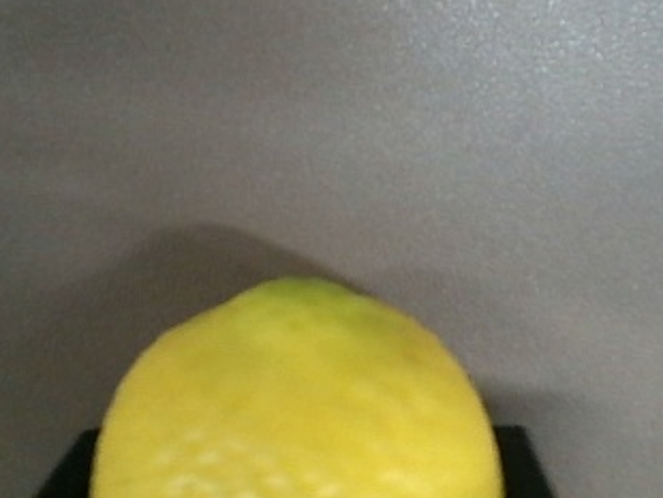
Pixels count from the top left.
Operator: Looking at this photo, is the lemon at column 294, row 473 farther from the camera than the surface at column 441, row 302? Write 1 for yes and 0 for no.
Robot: 0
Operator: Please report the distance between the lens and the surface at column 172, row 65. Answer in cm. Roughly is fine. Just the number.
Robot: 13
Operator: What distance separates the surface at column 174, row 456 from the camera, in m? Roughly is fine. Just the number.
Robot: 0.11
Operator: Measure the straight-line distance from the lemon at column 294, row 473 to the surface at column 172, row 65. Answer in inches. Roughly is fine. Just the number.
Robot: 3
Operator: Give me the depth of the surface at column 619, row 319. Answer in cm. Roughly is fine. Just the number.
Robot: 15
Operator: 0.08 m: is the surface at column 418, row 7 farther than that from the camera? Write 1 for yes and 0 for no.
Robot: 1
